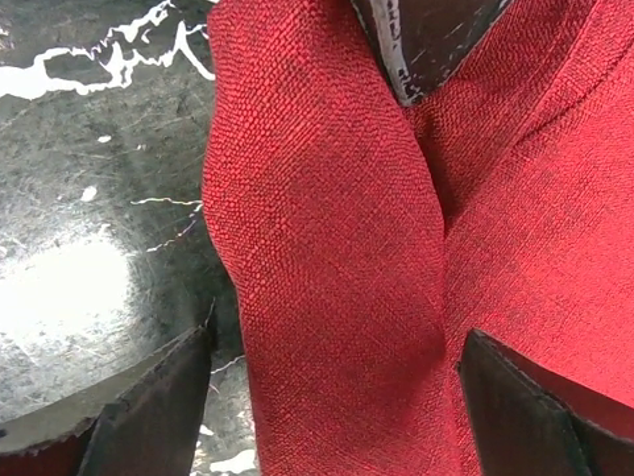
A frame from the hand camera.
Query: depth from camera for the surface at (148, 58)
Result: 136mm.
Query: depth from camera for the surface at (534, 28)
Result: 132mm.
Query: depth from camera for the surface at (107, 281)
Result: 146mm.
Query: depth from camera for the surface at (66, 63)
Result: 134mm.
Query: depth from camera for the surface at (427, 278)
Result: 130mm.
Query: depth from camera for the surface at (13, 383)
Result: 147mm.
